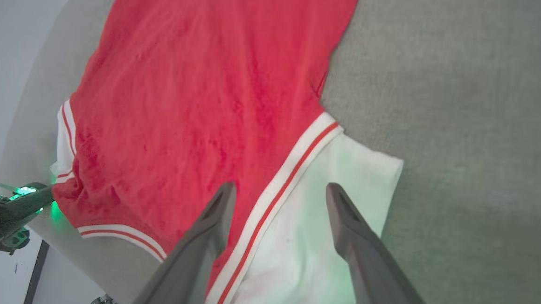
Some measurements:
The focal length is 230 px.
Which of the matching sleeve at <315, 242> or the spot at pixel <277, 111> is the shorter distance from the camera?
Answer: the matching sleeve at <315, 242>
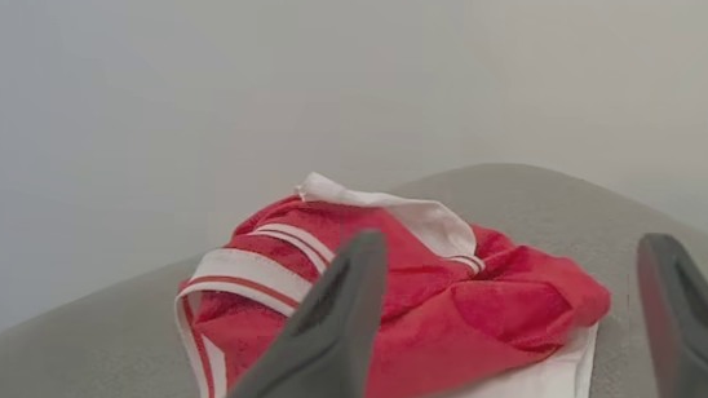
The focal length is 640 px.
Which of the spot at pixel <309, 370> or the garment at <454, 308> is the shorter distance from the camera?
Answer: the spot at pixel <309, 370>
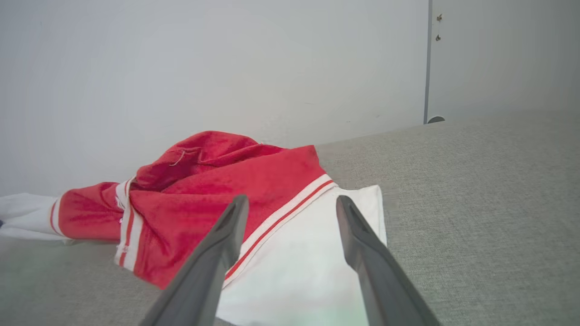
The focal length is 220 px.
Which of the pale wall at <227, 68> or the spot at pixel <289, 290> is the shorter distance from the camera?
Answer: the spot at pixel <289, 290>
